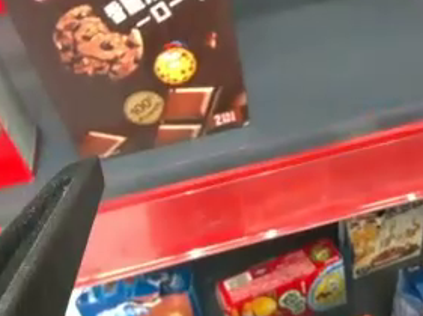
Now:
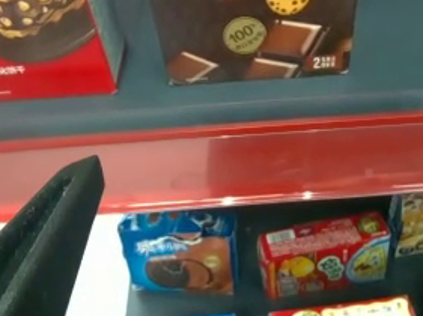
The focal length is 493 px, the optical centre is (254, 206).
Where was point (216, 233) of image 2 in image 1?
[174, 290]
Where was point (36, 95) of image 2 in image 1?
out of view
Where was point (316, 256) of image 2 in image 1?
[276, 293]
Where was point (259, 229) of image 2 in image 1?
[216, 278]
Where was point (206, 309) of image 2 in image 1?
out of view
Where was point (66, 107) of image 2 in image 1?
out of view
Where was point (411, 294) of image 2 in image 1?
[372, 312]
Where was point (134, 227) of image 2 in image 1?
[92, 300]
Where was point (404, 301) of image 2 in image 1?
out of view
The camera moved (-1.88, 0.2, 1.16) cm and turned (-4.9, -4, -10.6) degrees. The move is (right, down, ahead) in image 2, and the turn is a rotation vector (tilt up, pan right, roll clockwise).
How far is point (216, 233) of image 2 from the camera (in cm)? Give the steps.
In image 1: (174, 290)
Lens distortion: small
With the camera's turn undone = (174, 290) rotated by (4.9, 4, 10.6) degrees = (199, 234)
Parallax in x = 199 - 216 = -17 px
Pixels from centre = 199 - 254 = -55 px
Depth = (focal length × move right - pixels from centre × move ahead) / parallax = (493 × (-1.88) - (-55) × 1.16) / (-17) = (-926.84 - (-63.8)) / (-17) = -863.04 / (-17) = 50.8 cm
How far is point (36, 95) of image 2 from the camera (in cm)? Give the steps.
In image 1: out of view, so can't triangulate
Depth by eye ≈ 21.7 cm
